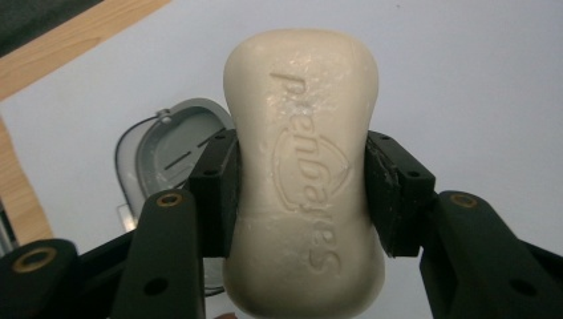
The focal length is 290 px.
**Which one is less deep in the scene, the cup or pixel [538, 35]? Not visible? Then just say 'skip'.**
skip

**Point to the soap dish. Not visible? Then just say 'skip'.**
[165, 142]

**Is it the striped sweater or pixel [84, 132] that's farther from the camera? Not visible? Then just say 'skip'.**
skip

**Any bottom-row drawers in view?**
No

